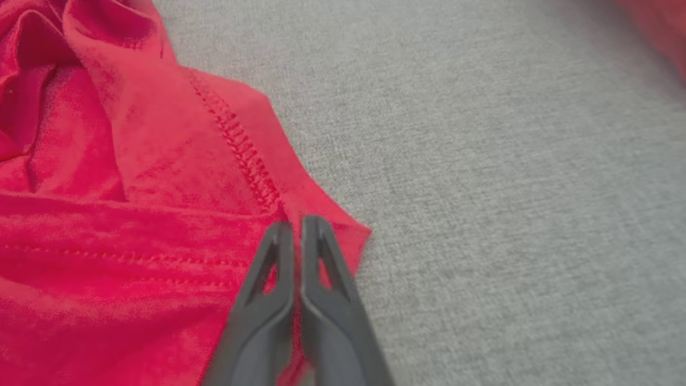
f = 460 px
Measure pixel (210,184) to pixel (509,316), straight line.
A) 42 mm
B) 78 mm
B)
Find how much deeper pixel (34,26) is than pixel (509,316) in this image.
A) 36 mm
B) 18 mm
A)
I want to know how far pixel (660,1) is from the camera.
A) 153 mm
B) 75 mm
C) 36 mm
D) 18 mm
A)
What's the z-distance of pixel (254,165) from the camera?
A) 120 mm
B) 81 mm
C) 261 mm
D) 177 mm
A)
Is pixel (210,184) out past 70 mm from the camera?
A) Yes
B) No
A)
